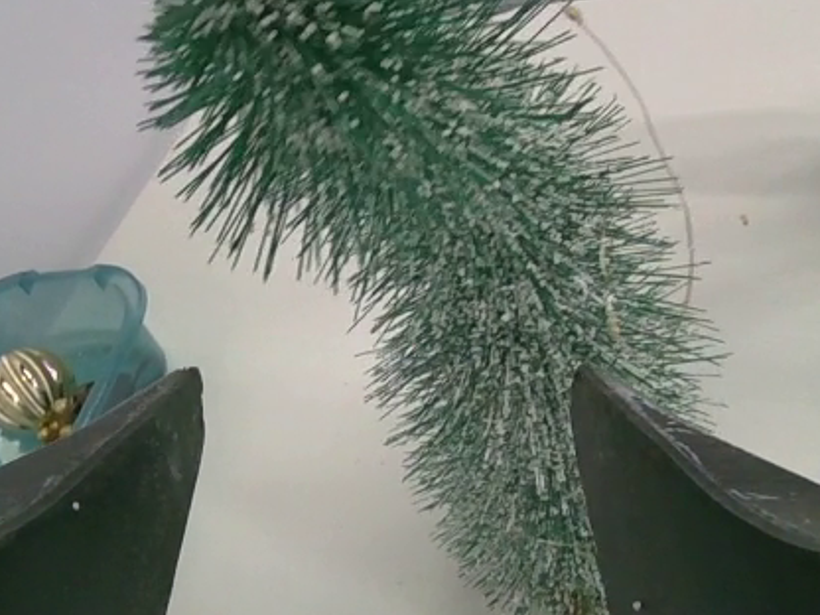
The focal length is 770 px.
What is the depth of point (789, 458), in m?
0.436
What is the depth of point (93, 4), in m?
0.832
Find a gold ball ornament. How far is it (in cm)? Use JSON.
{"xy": [30, 395], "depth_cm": 64.6}
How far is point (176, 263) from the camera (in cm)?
77.2
